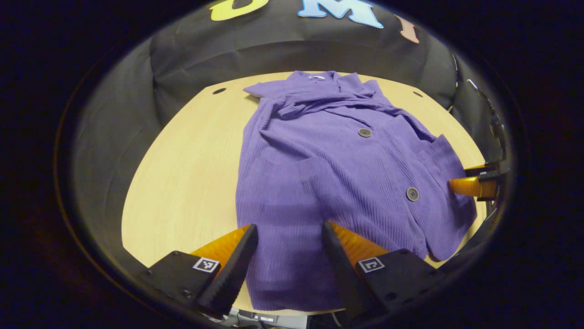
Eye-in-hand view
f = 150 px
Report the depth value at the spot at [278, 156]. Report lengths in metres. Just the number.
0.211
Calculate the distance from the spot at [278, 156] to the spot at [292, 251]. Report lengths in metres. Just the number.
0.145
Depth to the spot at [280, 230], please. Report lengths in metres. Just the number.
0.146
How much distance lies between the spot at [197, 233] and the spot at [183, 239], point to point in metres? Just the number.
0.032
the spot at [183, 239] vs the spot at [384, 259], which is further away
spot at [183, 239]
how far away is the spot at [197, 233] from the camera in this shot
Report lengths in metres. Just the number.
0.147
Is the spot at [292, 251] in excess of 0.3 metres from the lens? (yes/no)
no
